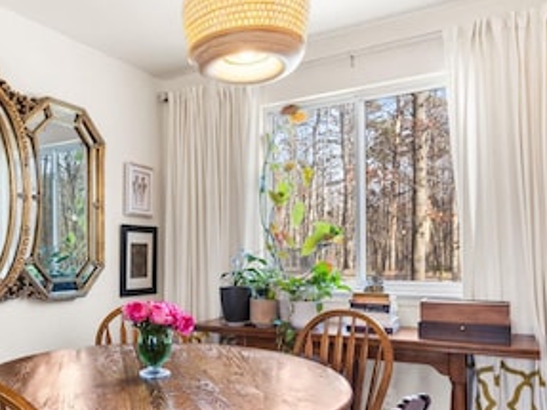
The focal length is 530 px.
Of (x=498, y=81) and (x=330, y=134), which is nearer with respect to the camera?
(x=498, y=81)

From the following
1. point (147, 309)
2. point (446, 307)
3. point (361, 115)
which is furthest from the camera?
point (361, 115)

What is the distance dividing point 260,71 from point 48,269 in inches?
66.2

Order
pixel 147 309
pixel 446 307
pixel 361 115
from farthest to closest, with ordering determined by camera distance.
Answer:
pixel 361 115 > pixel 446 307 > pixel 147 309

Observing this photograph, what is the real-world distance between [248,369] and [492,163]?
69.0 inches

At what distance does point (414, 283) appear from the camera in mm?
3145

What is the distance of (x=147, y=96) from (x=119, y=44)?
536mm

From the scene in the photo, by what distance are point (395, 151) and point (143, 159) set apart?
1.66 metres

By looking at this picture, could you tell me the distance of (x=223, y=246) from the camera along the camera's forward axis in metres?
3.51

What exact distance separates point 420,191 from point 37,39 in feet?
7.62

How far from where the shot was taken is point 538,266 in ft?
9.05

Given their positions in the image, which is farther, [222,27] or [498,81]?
[498,81]

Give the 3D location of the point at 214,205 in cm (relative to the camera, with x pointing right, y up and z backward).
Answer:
(-41, -1, -354)

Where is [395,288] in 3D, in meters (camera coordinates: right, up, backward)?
(0.67, -0.50, -3.18)

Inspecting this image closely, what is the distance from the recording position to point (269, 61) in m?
1.94

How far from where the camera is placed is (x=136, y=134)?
367 cm

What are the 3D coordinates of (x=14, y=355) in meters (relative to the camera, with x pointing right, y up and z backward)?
(-1.38, -0.80, -2.59)

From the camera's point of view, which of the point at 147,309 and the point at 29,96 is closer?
the point at 147,309

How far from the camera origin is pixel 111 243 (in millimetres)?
3352

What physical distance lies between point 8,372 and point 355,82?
2522 millimetres

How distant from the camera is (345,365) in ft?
7.98

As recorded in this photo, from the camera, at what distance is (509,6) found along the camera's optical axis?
120 inches

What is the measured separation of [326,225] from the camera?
306 centimetres
